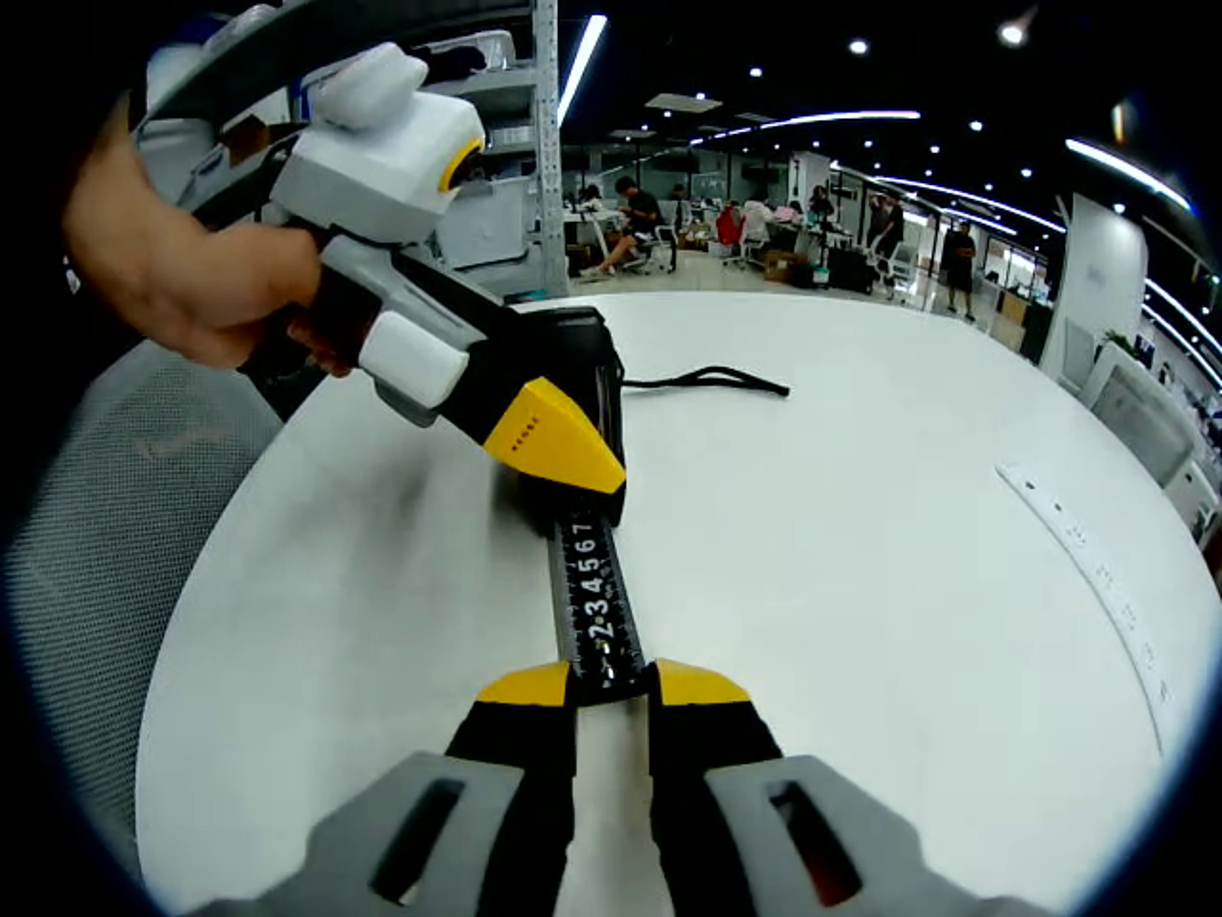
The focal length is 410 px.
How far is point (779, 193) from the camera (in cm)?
473.1
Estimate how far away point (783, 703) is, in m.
0.112
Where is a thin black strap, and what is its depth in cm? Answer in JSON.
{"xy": [707, 377], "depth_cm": 28.5}
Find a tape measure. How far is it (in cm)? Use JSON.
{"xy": [596, 629], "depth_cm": 12.4}
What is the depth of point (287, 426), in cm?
27.5
